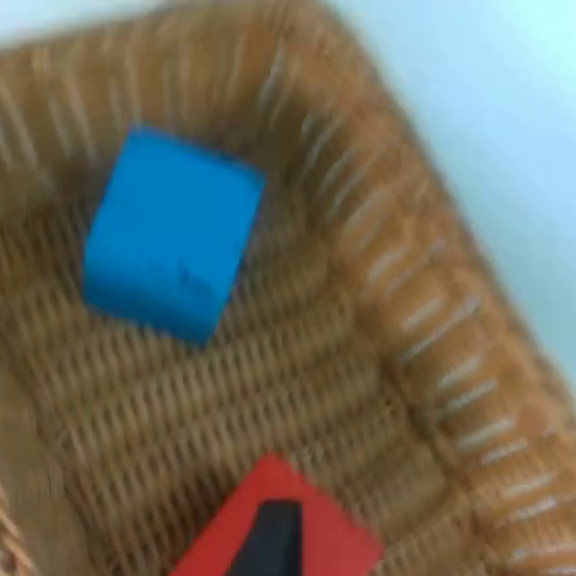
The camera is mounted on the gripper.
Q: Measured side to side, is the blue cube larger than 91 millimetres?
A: No.
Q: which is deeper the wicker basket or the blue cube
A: The wicker basket.
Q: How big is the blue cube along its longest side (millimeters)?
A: Around 70 millimetres.
